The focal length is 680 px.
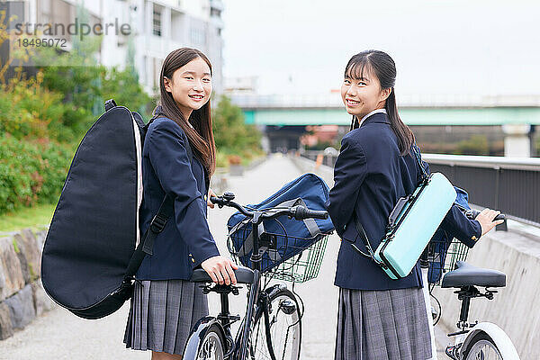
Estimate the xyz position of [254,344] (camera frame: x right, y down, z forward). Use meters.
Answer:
(-0.09, 0.89, 3.70)

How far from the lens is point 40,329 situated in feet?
20.5

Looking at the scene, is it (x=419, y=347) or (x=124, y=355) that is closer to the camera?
(x=419, y=347)

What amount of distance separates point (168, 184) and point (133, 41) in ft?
112

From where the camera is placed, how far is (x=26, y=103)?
1396 centimetres

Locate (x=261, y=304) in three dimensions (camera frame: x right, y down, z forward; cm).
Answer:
(-5, 68, 375)

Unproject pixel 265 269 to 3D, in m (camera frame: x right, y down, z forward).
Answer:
(-0.02, 0.46, 3.51)

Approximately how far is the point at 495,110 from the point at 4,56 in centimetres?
4948

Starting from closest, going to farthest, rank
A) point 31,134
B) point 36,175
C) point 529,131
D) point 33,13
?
1. point 36,175
2. point 31,134
3. point 33,13
4. point 529,131

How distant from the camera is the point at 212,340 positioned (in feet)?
10.3

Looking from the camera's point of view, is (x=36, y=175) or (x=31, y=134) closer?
(x=36, y=175)

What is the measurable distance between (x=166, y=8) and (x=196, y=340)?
5552 centimetres

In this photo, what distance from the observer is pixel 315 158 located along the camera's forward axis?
46656 mm

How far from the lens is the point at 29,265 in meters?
6.67

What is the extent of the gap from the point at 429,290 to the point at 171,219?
55.9 inches

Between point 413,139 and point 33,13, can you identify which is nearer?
point 413,139

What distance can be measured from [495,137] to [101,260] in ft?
235

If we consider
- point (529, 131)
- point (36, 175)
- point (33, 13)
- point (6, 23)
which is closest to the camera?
point (36, 175)

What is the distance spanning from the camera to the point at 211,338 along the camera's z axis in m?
3.09

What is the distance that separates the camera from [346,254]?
305cm

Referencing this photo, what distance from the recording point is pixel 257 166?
61.1m

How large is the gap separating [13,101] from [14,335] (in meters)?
7.86

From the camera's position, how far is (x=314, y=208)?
11.8 ft
